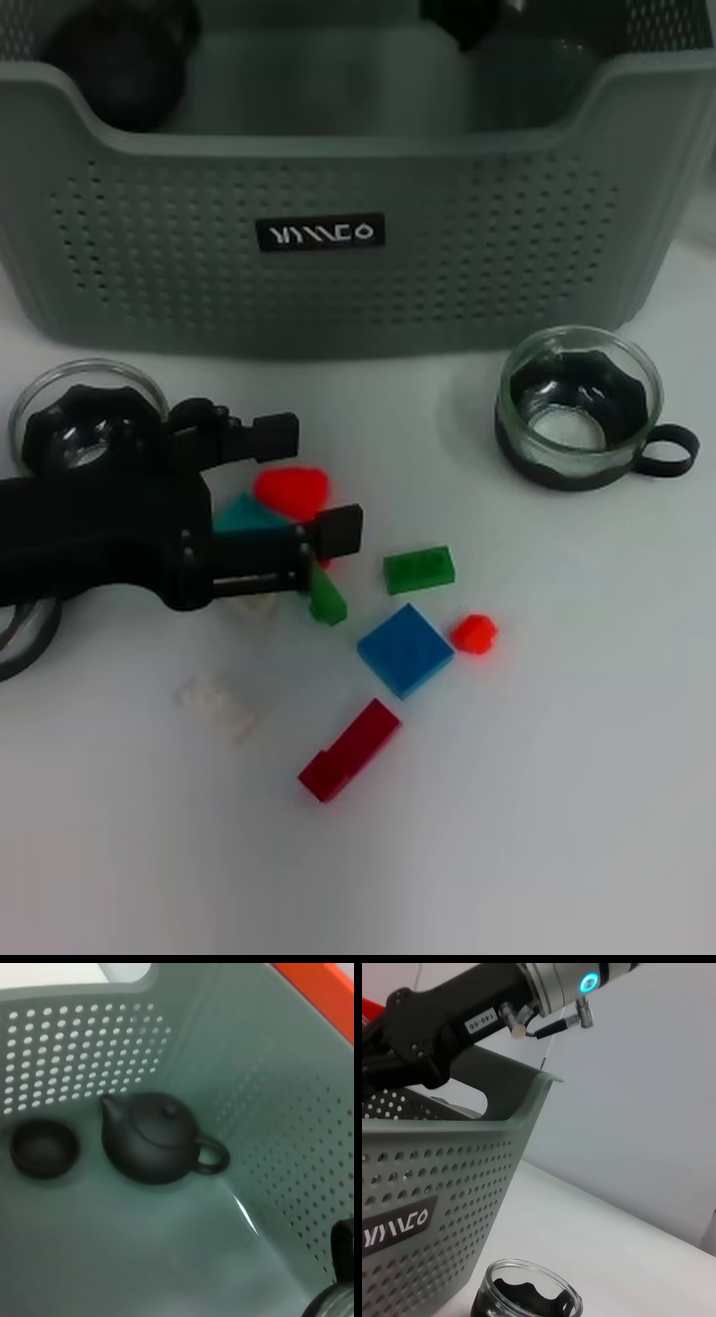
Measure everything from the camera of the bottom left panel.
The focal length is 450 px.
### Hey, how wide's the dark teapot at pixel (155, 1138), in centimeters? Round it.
About 8 cm across.

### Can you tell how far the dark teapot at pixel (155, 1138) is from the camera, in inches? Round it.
13 in or so.

